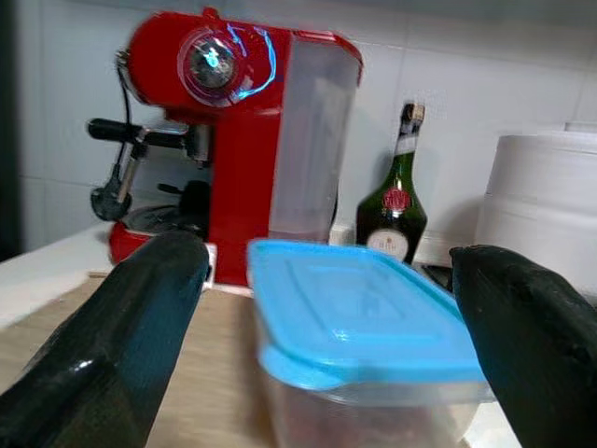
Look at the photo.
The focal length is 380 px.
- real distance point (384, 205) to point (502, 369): 44.2 cm
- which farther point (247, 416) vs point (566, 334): Point (247, 416)
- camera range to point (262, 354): 16.4 cm
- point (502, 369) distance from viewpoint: 8.0 cm
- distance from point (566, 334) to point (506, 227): 40.8 cm
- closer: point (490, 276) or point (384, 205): Point (490, 276)
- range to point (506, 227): 42.2 cm
